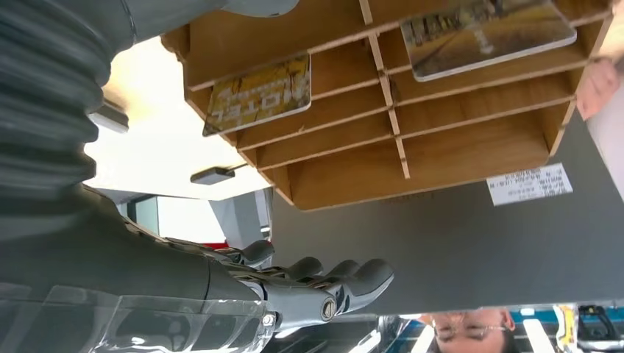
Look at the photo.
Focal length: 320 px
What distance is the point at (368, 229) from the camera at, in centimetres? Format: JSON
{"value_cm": 37.5}
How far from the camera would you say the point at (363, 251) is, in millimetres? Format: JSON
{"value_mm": 367}
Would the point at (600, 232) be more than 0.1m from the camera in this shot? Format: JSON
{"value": true}
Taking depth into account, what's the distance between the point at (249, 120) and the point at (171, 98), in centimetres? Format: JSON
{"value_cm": 23.8}
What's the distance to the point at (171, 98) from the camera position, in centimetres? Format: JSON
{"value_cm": 34.2}
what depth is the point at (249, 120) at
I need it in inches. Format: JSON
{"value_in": 5.8}
